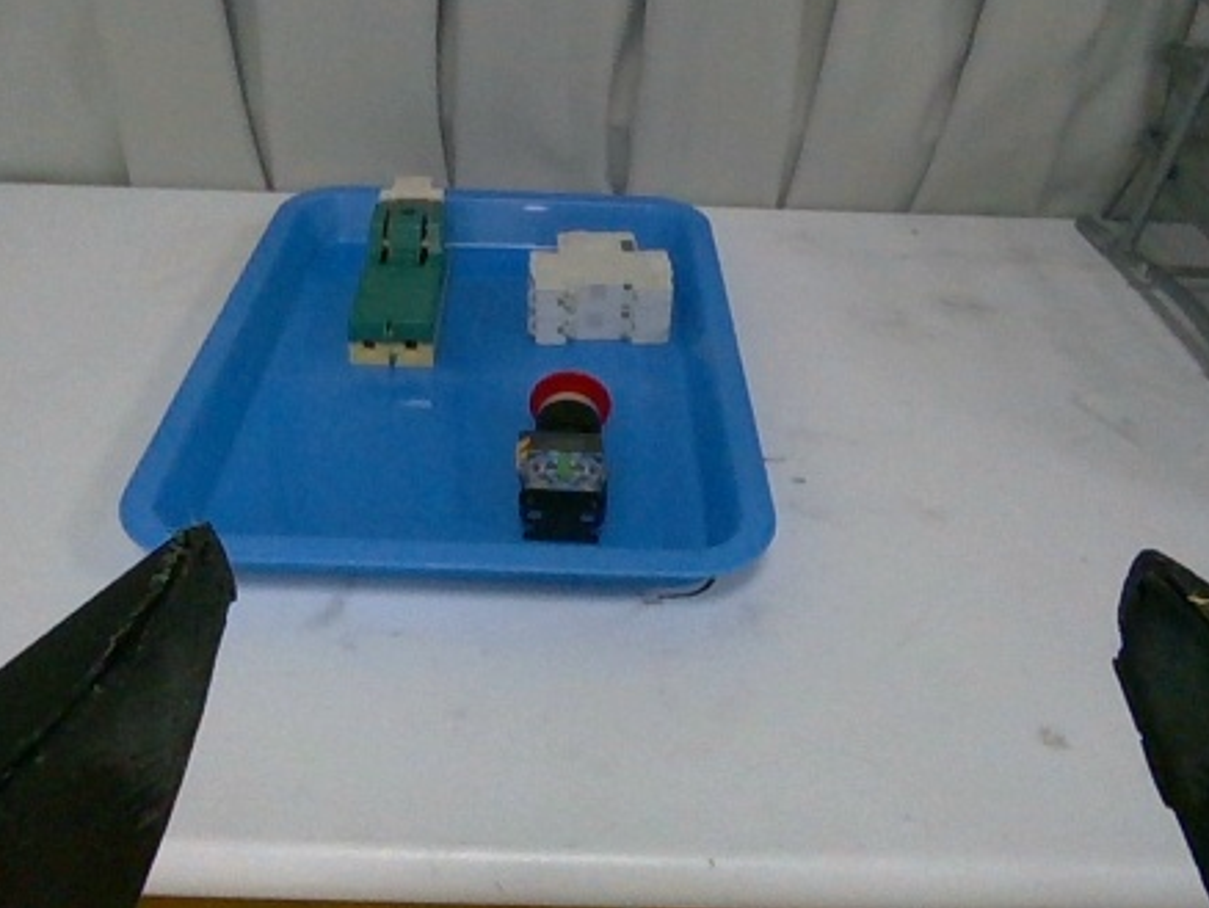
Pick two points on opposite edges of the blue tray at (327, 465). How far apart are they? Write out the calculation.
Real size ≈ 26.1 cm
Edge pixels: (188, 374), (745, 396)
Apparent size = √((745 − 188)² + (396 − 374)²) = 557 px
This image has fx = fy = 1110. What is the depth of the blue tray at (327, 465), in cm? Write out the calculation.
Distance from the camera = focal length × real size / apparent size = 1110 × 26.1 / 557 = 52.0 cm
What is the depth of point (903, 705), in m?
0.404
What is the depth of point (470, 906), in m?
0.352
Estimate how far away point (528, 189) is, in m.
0.741
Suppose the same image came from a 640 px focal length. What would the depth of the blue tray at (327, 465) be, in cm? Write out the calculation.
Distance from the camera = focal length × real size / apparent size = 640 × 26.1 / 557 = 30.0 cm
